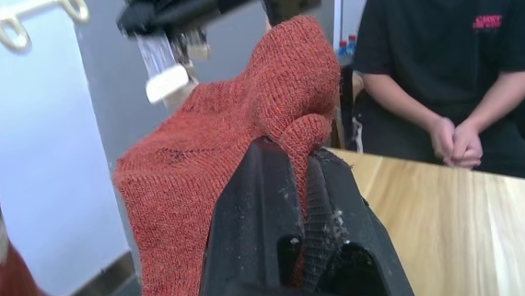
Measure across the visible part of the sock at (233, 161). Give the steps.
Real size ≈ 8.4 cm
Edge pixels: (141, 271), (331, 46)
Apparent size = √((331 - 141)² + (271 - 46)²) = 294 px
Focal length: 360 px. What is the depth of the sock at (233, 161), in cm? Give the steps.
Depth = focal length · real size / apparent size = 360 · 8.4 / 294 = 10.3 cm
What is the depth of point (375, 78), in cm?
98.7
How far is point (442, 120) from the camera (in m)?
0.90
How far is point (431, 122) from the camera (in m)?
0.92
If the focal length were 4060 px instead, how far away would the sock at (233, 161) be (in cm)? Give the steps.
Depth = focal length · real size / apparent size = 4060 · 8.4 / 294 = 116.0 cm
